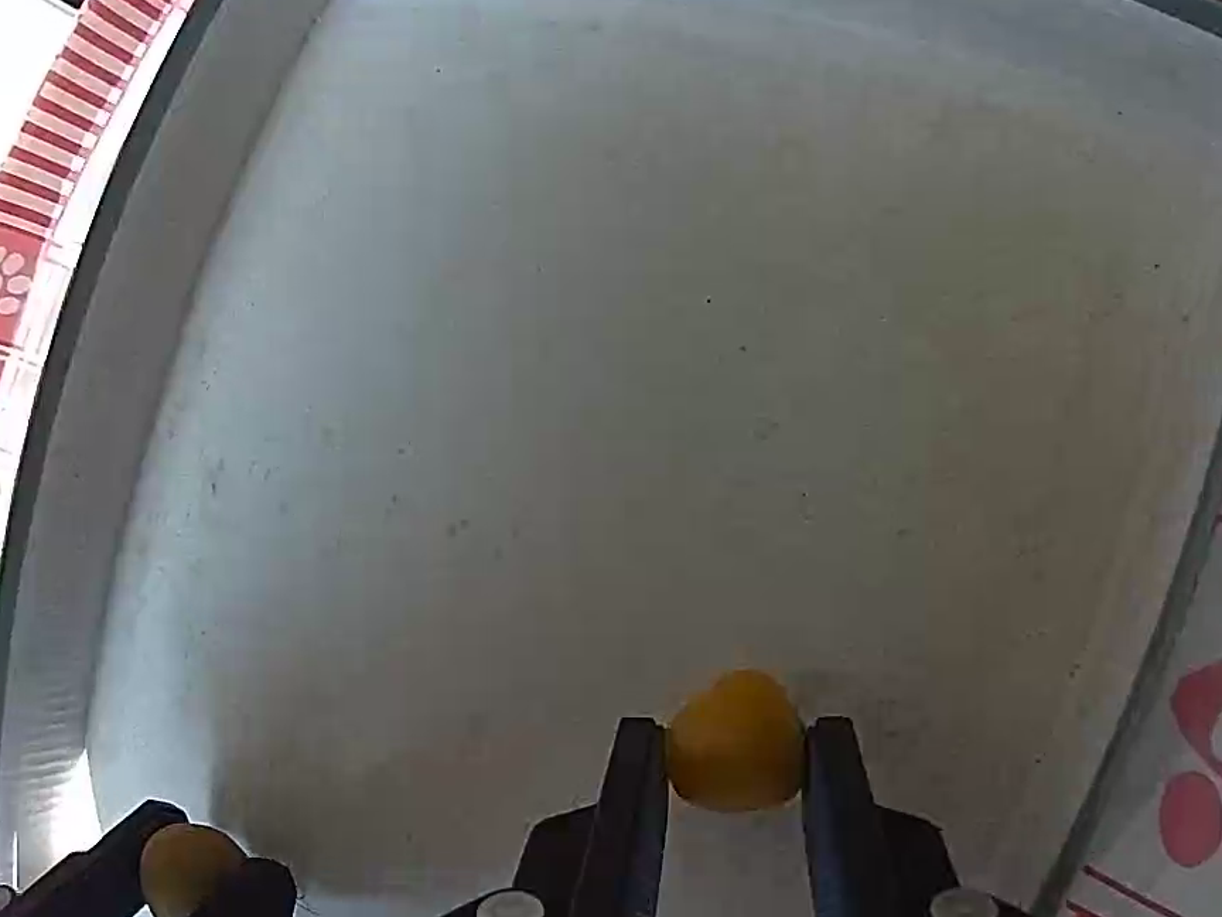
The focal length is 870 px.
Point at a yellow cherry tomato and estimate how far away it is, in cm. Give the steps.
Position in the image: (737, 740)
Opposite edges: (735, 671), (735, 811)
Apparent span = 811 - 671 = 140 px
Actual span ≈ 2.0 cm
Distance from the camera = focal length · actual span / apparent span = 870 · 2.0 / 140 = 12.4 cm
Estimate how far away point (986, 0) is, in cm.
11.8
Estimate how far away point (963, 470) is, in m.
0.13
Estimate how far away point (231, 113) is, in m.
0.15
